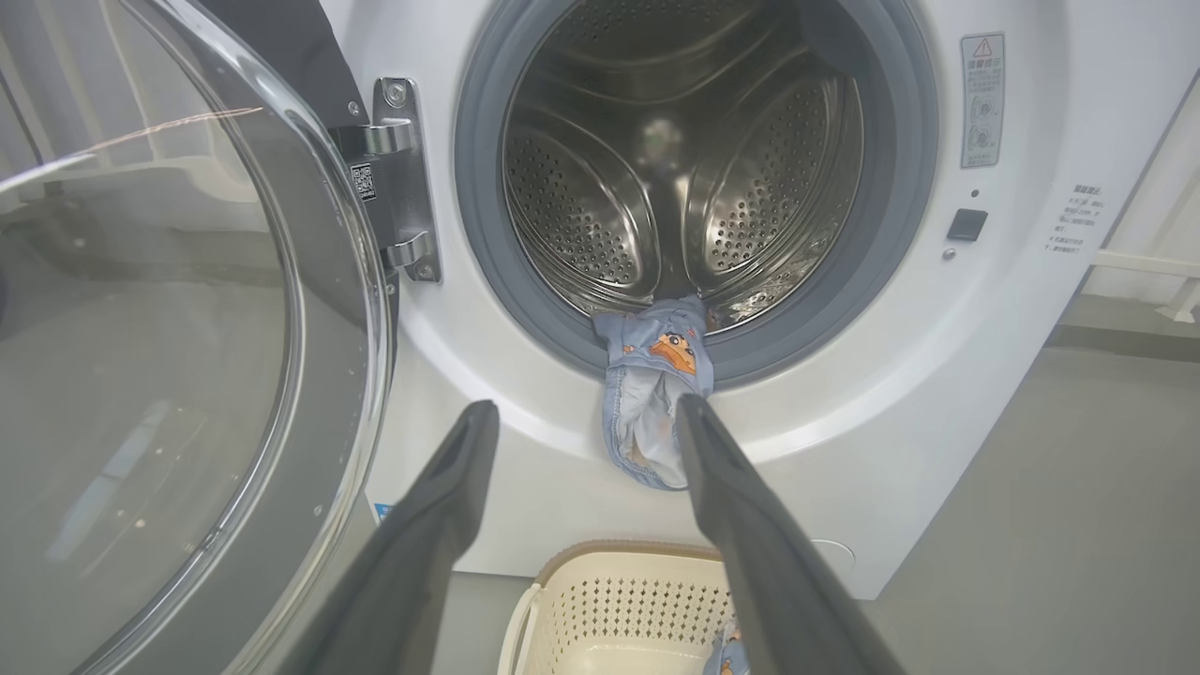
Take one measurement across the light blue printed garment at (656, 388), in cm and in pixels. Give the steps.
True size ~ 16.9 cm
Edge pixels: (649, 308), (666, 489)
Size in the image = sqrt((666 - 649)**2 + (489 - 308)**2) = 182 px
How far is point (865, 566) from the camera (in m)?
0.516
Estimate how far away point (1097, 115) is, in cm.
27.0
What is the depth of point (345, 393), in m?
0.218
